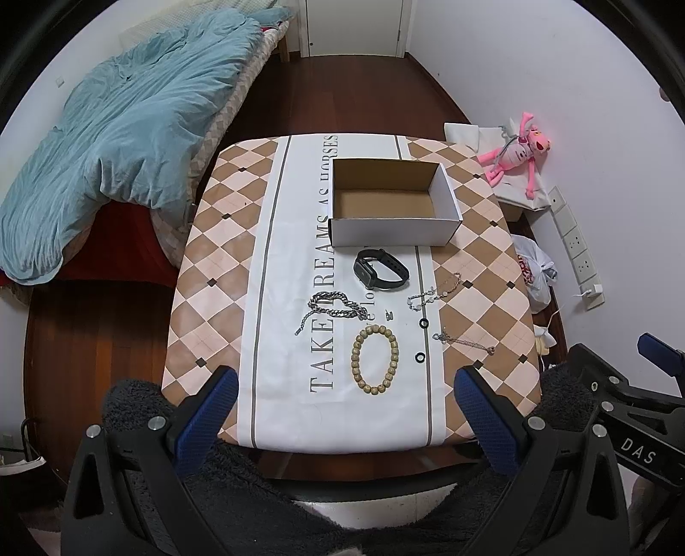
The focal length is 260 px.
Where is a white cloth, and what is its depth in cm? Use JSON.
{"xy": [300, 400], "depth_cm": 30.6}
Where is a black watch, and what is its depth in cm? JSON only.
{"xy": [364, 271], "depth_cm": 33.9}
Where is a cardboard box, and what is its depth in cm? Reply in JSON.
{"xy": [381, 201], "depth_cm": 41.7}
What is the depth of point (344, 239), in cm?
36.6
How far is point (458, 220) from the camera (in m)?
0.325
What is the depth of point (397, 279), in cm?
36.8
